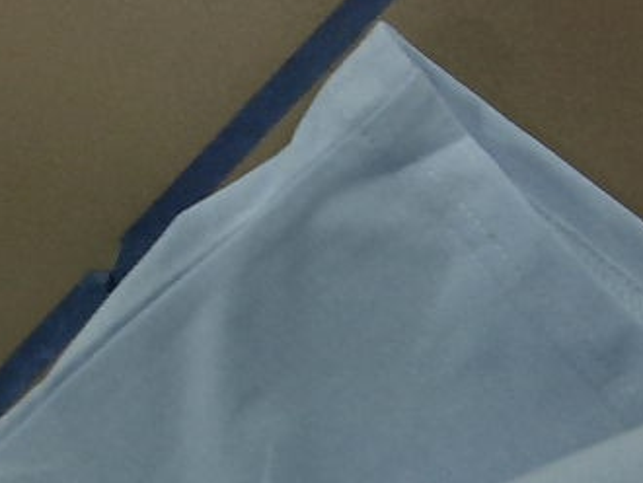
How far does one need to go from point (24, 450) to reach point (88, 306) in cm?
4.1

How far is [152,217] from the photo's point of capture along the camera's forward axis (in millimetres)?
241

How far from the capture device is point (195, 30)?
24.4 centimetres

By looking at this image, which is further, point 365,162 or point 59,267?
point 59,267

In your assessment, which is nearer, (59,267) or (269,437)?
(269,437)

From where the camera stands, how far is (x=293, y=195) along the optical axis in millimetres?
225

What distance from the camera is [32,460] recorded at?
0.234 meters

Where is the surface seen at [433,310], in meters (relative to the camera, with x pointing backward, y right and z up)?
(-0.223, 0.027, -0.017)

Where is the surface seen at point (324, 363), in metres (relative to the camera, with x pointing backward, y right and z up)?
(-0.223, 0.001, -0.030)

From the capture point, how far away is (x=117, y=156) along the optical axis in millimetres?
244

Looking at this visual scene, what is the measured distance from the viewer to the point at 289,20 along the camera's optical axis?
9.44 inches

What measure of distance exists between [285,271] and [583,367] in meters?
0.074

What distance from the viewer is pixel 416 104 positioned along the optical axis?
8.63 inches

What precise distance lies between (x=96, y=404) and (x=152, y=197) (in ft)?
0.186

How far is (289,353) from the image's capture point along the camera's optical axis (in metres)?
0.224

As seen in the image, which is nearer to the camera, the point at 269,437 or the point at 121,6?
the point at 269,437

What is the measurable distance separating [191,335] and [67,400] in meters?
0.039

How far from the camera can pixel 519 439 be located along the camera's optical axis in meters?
0.218

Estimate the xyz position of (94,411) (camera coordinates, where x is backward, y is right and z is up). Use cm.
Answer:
(-23.1, -5.9, -4.4)

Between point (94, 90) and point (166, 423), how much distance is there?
0.308 ft

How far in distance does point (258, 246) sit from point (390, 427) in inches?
2.15
